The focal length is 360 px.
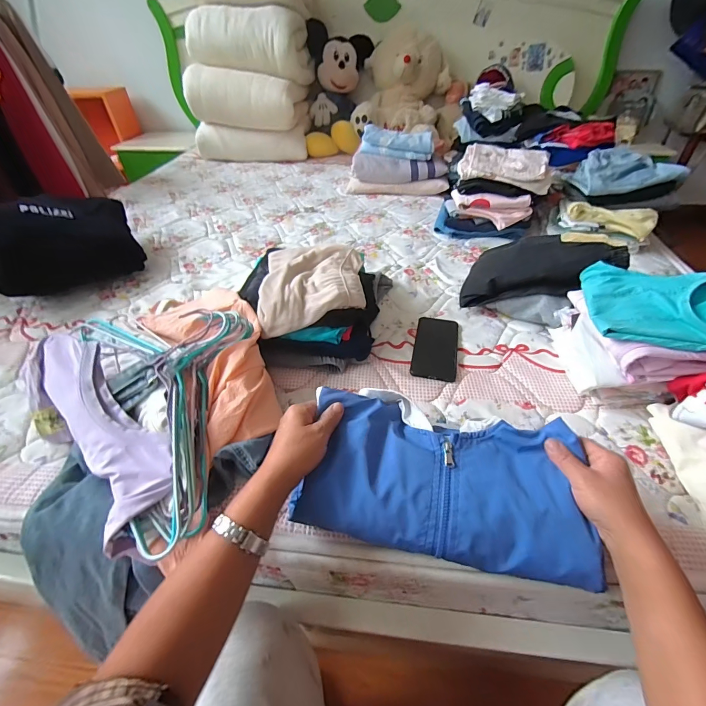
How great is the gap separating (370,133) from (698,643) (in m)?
1.358

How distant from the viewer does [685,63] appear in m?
1.790

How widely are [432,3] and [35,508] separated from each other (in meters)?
2.230

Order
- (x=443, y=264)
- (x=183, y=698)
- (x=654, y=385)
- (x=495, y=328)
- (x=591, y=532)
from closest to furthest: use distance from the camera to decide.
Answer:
(x=183, y=698) → (x=591, y=532) → (x=654, y=385) → (x=495, y=328) → (x=443, y=264)

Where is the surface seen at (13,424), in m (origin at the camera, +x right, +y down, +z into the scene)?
(-0.496, 0.104, 0.521)

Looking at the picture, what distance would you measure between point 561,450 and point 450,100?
5.910 feet

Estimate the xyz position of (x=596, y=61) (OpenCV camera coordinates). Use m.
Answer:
(1.204, -1.444, 1.763)

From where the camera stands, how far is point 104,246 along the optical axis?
0.800 m

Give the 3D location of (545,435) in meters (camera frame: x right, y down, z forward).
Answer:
(0.231, 0.100, 0.428)

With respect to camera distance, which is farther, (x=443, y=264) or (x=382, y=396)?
(x=443, y=264)

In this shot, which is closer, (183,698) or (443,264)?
(183,698)

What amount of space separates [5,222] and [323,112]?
132.0 centimetres

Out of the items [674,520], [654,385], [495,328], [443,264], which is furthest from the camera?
[443,264]

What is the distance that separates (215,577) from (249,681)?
0.141m

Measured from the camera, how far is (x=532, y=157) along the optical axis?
92.7 cm

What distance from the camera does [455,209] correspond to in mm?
974

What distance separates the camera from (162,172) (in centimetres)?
133.6

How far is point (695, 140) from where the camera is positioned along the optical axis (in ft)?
6.484

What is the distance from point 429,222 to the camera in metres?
1.072

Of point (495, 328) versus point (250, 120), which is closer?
point (495, 328)

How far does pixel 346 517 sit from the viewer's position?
389 millimetres

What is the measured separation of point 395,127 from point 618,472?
163.9 centimetres

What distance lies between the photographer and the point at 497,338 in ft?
2.244
